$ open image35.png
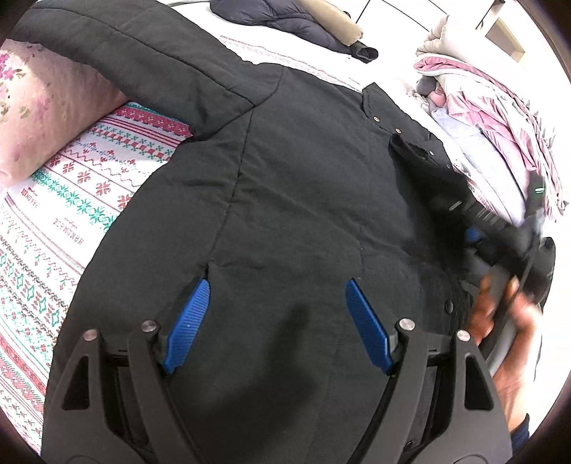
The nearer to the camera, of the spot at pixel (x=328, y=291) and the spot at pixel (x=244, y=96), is the spot at pixel (x=328, y=291).
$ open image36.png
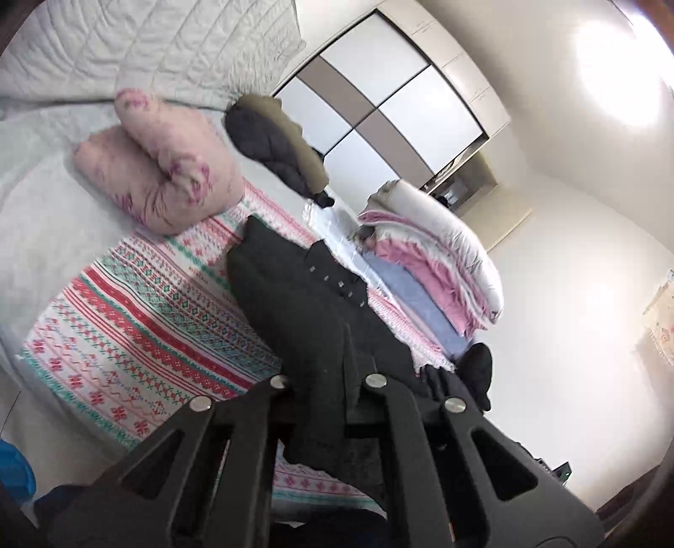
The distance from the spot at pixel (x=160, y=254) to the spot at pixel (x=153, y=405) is nine inches.
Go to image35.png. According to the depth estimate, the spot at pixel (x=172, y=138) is seven inches from the camera.
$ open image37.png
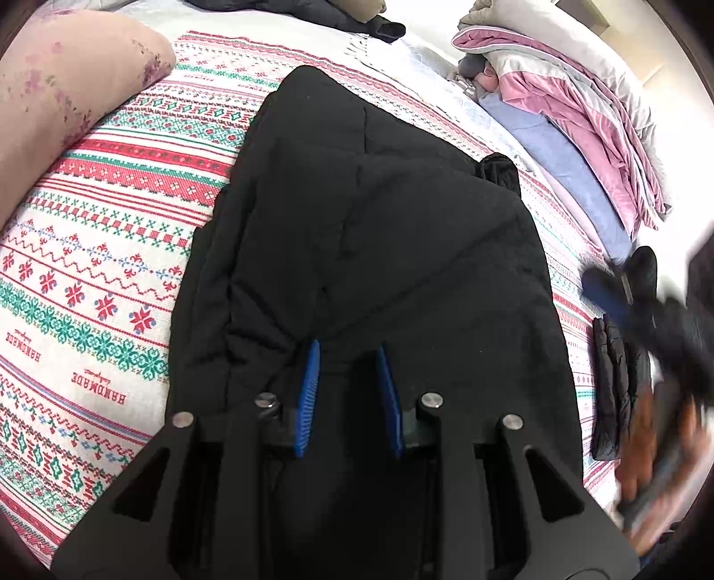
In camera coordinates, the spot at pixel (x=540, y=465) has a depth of two inches.
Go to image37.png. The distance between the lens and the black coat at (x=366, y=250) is seven inches.
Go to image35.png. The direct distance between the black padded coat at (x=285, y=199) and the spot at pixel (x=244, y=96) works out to five inches.
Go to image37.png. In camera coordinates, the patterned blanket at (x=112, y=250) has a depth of five inches.
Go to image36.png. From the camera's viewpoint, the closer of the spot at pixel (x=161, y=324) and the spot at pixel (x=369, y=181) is the spot at pixel (x=161, y=324).
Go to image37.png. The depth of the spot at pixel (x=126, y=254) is five inches.
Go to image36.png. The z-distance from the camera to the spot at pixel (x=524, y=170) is ninety-seven inches.
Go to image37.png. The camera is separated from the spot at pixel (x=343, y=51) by fifteen inches.
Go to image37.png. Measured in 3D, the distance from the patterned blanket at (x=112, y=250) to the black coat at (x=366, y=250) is six inches.
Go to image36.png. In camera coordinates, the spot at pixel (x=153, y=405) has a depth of eight inches.
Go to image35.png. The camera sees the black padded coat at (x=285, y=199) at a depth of seven inches.
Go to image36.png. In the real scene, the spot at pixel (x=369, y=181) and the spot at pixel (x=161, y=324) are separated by ninety-one inches, point to point.
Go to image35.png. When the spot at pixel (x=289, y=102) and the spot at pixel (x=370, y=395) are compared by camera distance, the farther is the spot at pixel (x=289, y=102).
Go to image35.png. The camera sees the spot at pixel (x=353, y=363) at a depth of five inches.
